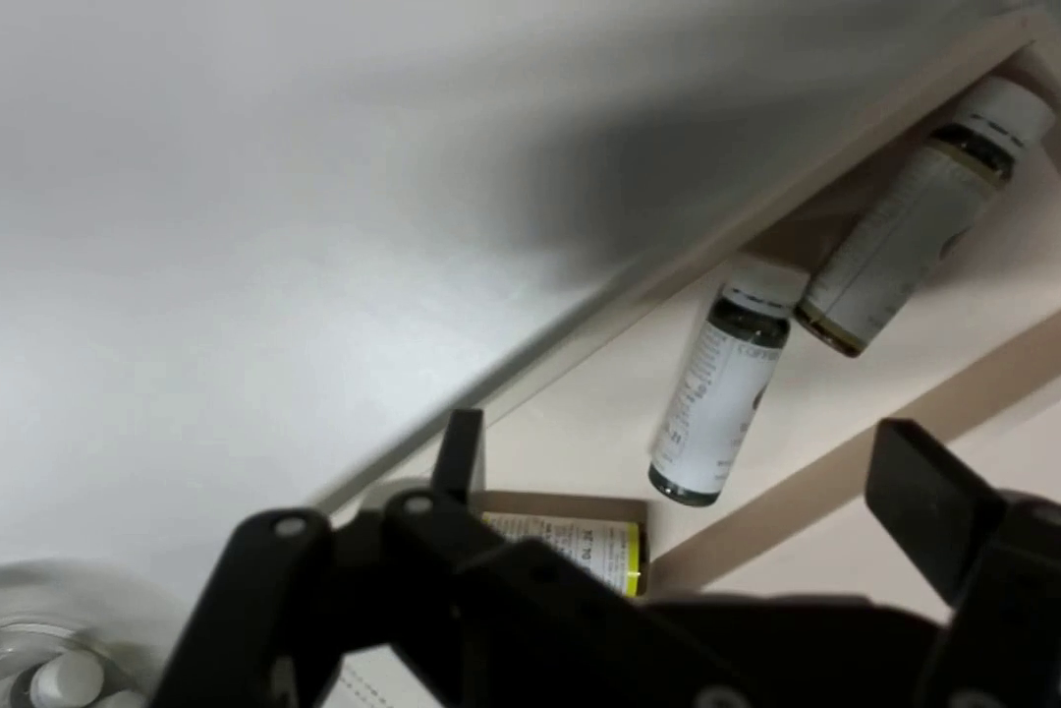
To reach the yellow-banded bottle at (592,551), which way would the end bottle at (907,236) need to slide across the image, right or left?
Left.

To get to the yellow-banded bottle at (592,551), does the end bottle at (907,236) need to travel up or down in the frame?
Down.

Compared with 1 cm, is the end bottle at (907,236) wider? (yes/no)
Yes.

